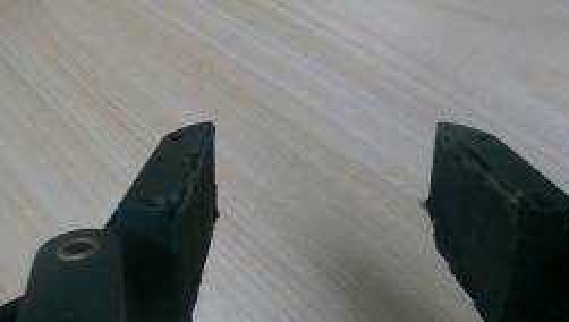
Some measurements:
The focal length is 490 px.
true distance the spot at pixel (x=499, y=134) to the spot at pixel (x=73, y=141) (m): 0.153
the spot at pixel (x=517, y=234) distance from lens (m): 0.069
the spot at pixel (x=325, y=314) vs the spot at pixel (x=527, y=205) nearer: spot at pixel (x=527, y=205)
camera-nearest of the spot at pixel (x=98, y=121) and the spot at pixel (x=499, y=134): spot at pixel (x=499, y=134)
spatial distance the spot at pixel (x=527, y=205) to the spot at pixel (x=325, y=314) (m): 0.085
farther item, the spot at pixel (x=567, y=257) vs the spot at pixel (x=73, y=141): spot at pixel (x=73, y=141)
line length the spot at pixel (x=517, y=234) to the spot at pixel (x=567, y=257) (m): 0.007
